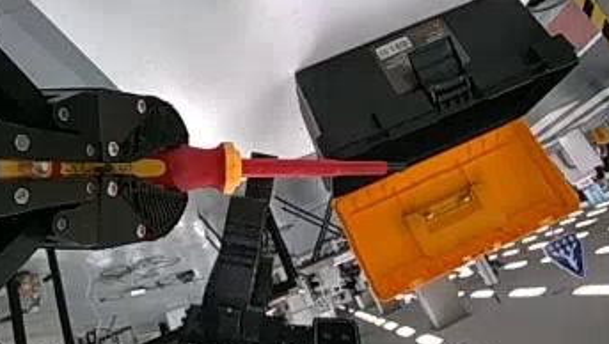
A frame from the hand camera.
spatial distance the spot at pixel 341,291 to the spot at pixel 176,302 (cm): 286
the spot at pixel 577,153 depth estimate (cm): 735
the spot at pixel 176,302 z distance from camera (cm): 648
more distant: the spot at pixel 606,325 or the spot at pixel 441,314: spot at pixel 441,314
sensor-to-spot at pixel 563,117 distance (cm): 592
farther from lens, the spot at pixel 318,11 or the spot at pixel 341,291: spot at pixel 341,291
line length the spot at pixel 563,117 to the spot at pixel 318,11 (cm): 685
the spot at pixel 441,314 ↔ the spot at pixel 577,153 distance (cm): 412
